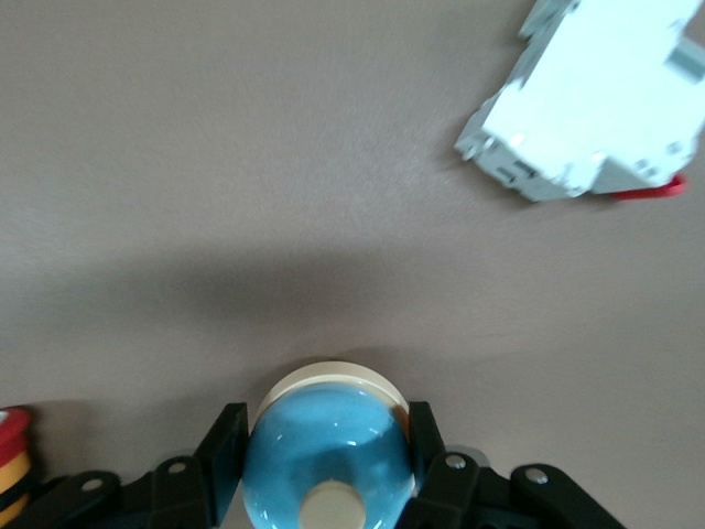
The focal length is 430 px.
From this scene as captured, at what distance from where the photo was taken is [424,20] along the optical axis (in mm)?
168

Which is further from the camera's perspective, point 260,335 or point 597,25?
point 260,335

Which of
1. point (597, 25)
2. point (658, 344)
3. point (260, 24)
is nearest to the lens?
point (597, 25)

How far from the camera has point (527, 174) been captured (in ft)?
0.50

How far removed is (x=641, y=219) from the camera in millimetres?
181

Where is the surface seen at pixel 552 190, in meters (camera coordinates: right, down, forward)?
(0.071, -0.027, 0.153)

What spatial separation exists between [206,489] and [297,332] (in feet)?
0.26

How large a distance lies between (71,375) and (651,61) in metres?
0.25

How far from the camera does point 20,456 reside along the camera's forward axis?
0.528 ft

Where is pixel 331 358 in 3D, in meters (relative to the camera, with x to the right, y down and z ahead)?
(-0.010, 0.039, 0.179)

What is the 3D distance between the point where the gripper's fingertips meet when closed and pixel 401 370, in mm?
38

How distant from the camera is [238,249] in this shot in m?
0.17

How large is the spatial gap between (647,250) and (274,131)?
16.5 cm

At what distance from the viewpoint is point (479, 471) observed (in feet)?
0.36

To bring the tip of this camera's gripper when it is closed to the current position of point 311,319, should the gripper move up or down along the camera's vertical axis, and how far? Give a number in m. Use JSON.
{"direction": "up", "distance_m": 0.038}

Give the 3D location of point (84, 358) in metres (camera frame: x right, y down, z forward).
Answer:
(-0.111, 0.038, 0.173)

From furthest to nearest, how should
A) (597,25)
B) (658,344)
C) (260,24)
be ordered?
1. (658,344)
2. (260,24)
3. (597,25)

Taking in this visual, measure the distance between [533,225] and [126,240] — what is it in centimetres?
16.7

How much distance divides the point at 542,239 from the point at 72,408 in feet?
0.68

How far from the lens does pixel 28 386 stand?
0.17m

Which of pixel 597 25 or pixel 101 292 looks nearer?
pixel 597 25

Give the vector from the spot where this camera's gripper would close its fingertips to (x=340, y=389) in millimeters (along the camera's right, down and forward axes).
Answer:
(6, -18, -19)

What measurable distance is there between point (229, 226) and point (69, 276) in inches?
2.65

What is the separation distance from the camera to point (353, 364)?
16.3cm

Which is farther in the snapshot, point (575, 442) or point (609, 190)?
point (575, 442)

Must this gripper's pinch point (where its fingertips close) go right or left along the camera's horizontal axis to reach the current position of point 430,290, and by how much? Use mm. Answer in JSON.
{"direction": "right", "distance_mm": 42}

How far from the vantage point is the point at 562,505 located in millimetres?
94
